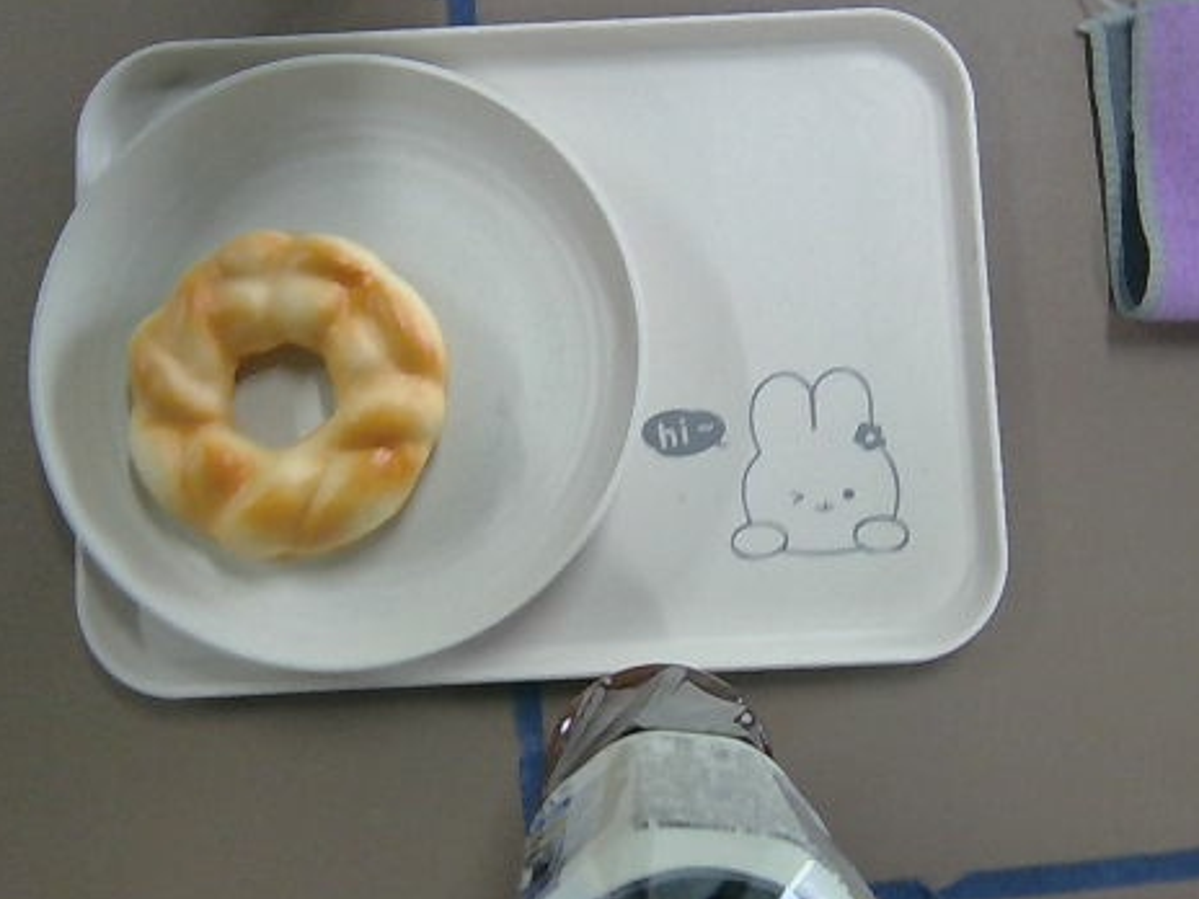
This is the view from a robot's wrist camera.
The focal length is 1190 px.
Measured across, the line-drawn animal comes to 2.0 inches.
